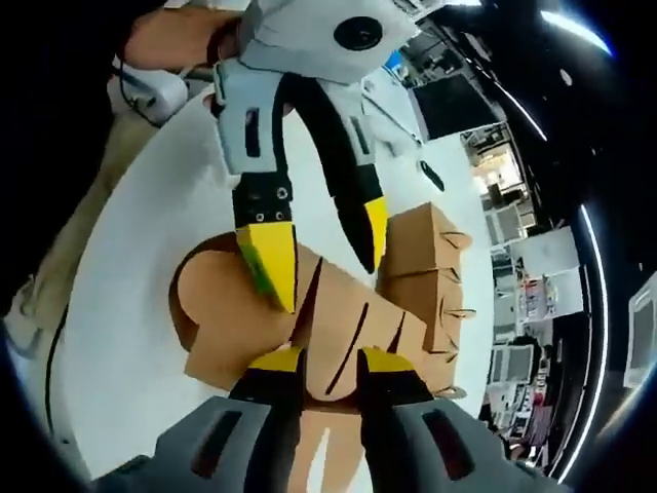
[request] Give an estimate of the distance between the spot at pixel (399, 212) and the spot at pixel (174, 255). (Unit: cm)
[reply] 34.1
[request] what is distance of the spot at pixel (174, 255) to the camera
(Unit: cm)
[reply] 14.4
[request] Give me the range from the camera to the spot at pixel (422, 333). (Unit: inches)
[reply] 7.4
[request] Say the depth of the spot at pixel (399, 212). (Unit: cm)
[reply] 36.6
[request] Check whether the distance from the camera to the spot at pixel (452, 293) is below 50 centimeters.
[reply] yes
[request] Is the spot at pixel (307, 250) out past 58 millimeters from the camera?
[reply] yes
